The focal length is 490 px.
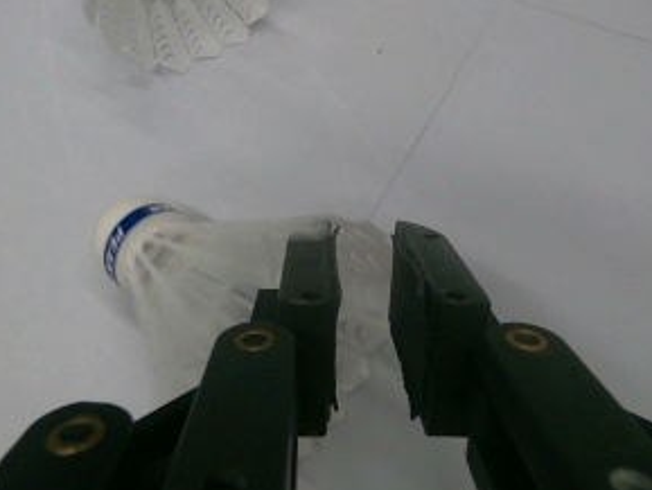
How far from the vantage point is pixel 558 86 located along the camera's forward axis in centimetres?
15.7

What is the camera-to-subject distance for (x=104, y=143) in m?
0.17

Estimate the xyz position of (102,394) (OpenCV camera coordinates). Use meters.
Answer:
(-0.062, 0.041, 0.134)

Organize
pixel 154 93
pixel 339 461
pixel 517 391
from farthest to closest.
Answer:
1. pixel 154 93
2. pixel 339 461
3. pixel 517 391

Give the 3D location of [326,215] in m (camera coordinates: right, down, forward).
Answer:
(0.000, -0.009, 0.148)

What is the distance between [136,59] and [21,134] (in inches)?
1.91

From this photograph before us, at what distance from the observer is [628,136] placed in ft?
0.49

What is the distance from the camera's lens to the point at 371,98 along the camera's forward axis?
0.534ft

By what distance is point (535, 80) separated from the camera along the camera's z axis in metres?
0.16

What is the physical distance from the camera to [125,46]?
169 millimetres

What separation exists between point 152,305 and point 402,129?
92 millimetres

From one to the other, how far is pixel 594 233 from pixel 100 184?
152mm

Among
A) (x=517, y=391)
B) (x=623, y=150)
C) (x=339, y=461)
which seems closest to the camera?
(x=517, y=391)

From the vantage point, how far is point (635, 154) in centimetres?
14.6

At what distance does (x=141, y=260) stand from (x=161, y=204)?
0.03 m

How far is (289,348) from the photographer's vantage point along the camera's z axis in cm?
7.0

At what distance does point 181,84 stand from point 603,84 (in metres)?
0.14

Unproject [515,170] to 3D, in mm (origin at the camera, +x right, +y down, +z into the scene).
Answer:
(57, -22, 148)

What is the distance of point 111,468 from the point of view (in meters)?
0.05

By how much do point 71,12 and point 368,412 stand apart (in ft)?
0.61

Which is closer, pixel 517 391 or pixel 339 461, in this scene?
pixel 517 391

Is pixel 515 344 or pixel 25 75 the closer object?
pixel 515 344

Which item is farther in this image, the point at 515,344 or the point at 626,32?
the point at 626,32
